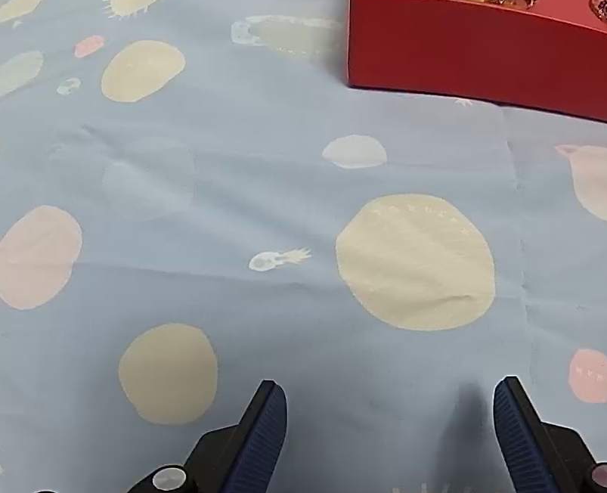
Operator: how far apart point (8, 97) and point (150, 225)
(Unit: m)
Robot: Roughly 0.150 m in a straight line.
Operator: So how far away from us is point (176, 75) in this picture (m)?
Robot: I'd say 0.206 m.
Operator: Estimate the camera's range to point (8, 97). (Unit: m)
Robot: About 0.219 m.
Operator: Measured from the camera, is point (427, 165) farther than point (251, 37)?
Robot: No.
